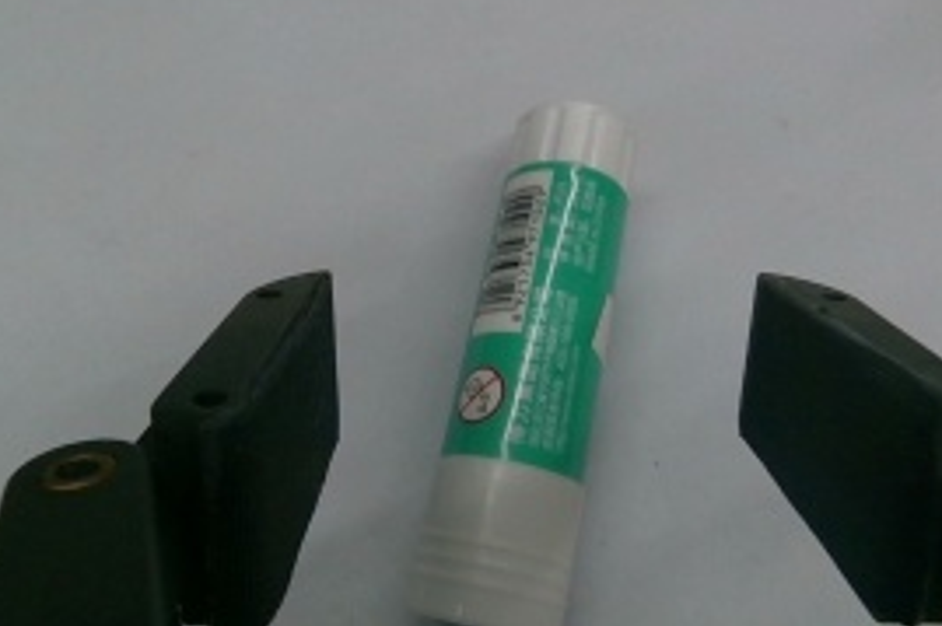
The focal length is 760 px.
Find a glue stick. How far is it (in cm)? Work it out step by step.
Pixel: (534, 375)
Endpoints: (466, 354), (600, 381)
Size in the image = √((600 - 466)² + (381 - 354)²) = 137 px
Actual size ≈ 2.3 cm
Depth = focal length × actual size / size in the image = 760 × 2.3 / 137 = 12.8 cm
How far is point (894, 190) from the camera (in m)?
0.168
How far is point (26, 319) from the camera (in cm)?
15.3
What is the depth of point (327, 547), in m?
0.140
